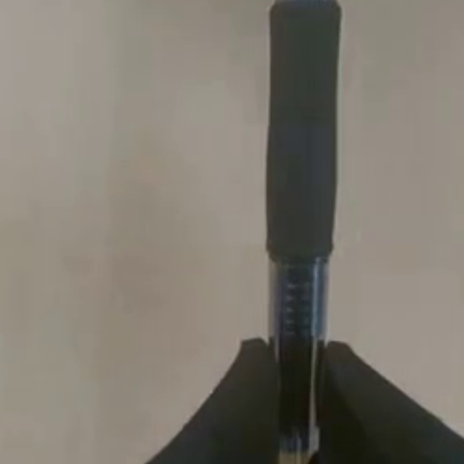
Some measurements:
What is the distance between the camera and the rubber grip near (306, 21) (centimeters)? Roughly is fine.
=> 9 centimeters
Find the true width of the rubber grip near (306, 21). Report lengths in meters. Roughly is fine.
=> 0.01 meters
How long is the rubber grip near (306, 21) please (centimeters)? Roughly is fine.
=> 4 centimeters
